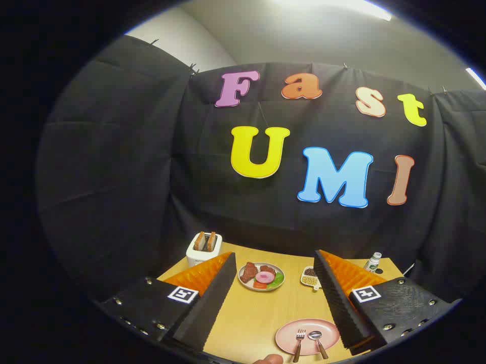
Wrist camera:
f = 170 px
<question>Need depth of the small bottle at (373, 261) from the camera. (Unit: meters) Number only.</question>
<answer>0.448</answer>
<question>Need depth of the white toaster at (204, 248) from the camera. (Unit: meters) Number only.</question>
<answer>0.654</answer>
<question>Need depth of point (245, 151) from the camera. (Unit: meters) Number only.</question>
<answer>0.857</answer>
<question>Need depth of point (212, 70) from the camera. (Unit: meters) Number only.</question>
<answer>0.928</answer>
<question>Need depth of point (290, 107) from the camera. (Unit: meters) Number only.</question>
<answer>0.750</answer>
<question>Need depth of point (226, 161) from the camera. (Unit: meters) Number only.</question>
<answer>0.908</answer>
